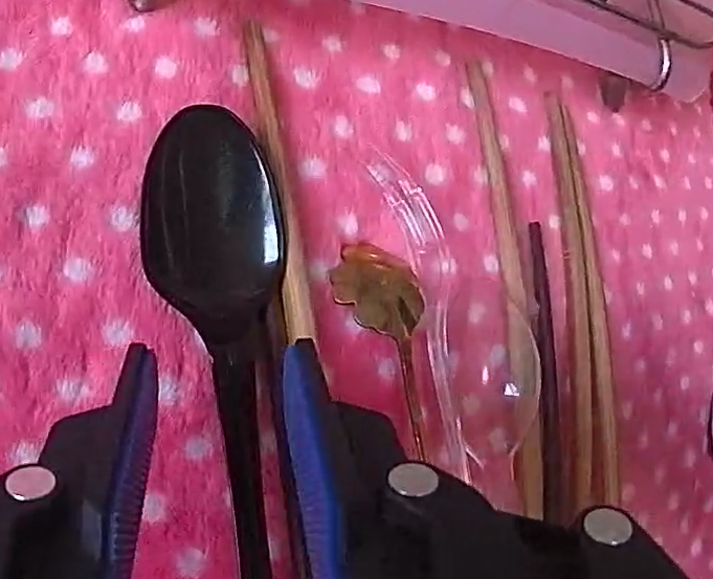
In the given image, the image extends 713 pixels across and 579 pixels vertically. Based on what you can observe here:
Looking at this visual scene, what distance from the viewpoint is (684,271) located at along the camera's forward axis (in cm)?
25.2

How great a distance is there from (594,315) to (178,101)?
0.152 m

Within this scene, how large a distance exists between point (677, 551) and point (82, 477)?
0.248 m

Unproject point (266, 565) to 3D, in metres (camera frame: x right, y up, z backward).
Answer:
(-0.018, -0.063, -0.136)

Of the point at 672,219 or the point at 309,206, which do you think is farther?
the point at 672,219

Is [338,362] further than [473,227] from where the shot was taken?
No

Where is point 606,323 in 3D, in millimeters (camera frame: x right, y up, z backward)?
(89, -14, -217)

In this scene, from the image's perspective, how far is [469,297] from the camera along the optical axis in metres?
0.190

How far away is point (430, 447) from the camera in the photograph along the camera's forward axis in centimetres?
17.7

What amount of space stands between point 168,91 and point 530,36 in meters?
0.113

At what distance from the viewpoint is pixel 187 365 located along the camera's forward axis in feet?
0.484

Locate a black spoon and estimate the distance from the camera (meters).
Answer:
(220, 214), 0.148 meters

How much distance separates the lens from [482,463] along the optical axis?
0.185 m

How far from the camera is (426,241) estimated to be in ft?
0.614

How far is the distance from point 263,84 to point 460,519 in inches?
5.01

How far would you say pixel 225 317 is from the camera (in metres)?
0.145

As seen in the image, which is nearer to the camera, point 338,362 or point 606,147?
point 338,362

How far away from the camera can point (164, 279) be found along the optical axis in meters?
0.141
